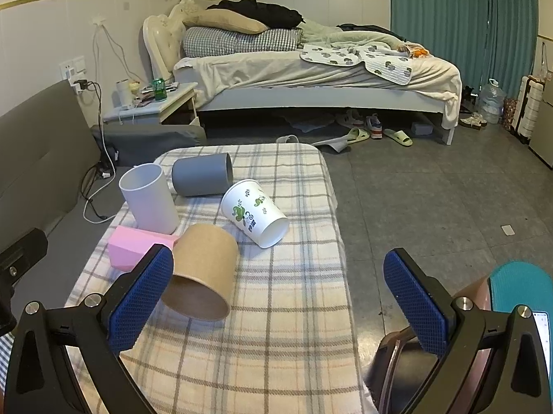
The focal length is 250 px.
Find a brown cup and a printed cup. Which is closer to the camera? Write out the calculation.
Brown cup: at (201, 272), depth ≈ 22.0 cm
Printed cup: at (255, 212), depth ≈ 32.2 cm
Comparison: 22.0 < 32.2
Closer to the camera: brown cup
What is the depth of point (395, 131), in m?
1.68
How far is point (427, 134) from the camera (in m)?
1.72
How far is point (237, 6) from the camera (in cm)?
154.3
